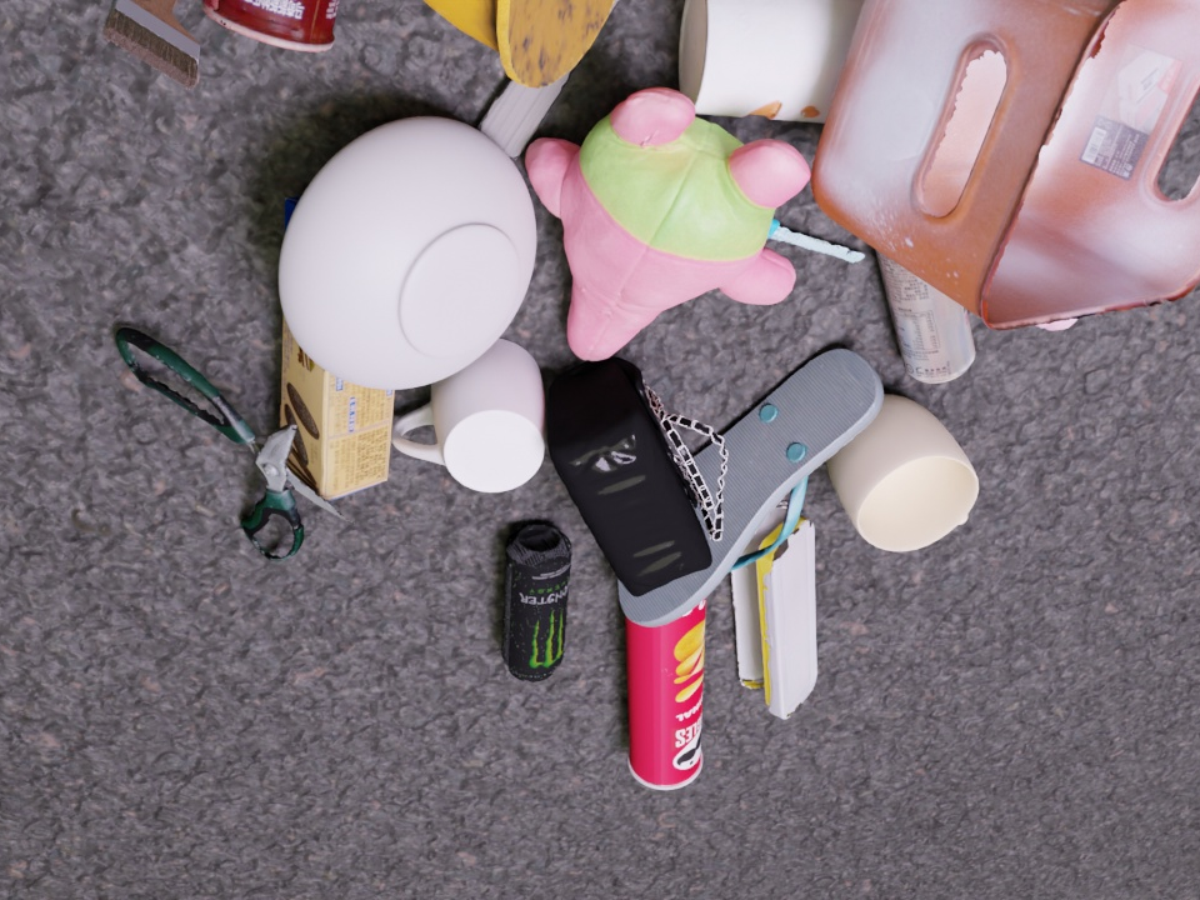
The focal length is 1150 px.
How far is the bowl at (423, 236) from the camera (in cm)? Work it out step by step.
Opposite edges: (406, 118), (406, 390)
Actual span: about 16.7 cm
Apparent span = 390 - 118 = 272 px
Distance from the camera = focal length * actual span / apparent span = 1150 * 16.7 / 272 = 70.6 cm
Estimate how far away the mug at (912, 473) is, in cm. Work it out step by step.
Opposite edges: (857, 436), (952, 531)
Actual span: about 10.4 cm
Apparent span = sqrt((952 - 857)^2 + (531 - 436)^2) = 134 px
Distance from the camera = focal length * actual span / apparent span = 1150 * 10.4 / 134 = 89.3 cm
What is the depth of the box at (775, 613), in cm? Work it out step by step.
Opposite edges: (776, 507), (780, 718)
Actual span: about 18.2 cm
Apparent span = sqrt((780 - 776)^2 + (718 - 507)^2) = 211 px
Distance from the camera = focal length * actual span / apparent span = 1150 * 18.2 / 211 = 99.2 cm
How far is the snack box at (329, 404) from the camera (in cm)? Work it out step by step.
Opposite edges: (283, 320), (382, 482)
Actual span: about 12.7 cm
Apparent span = sqrt((382 - 283)^2 + (482 - 320)^2) = 190 px
Distance from the camera = focal length * actual span / apparent span = 1150 * 12.7 / 190 = 76.9 cm
